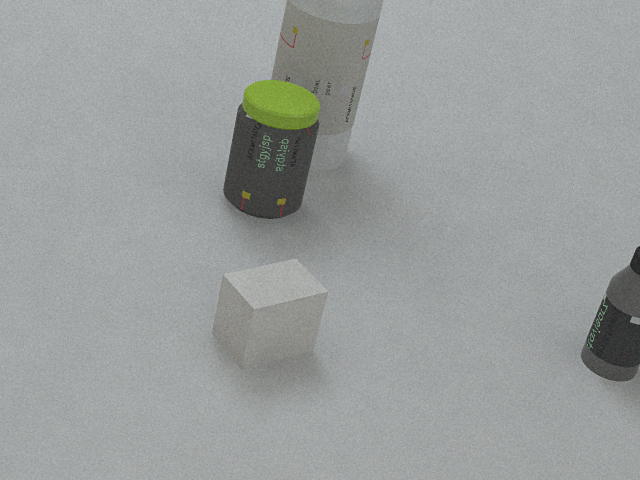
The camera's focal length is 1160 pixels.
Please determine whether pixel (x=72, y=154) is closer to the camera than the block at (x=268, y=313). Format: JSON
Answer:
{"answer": false}
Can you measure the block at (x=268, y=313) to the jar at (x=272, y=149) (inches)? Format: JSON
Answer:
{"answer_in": 8.0}
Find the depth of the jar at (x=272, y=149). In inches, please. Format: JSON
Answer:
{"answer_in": 39.0}
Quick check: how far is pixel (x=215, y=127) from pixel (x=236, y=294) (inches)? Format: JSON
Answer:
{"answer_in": 14.0}
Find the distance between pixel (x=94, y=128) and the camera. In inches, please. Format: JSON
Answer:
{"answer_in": 43.7}
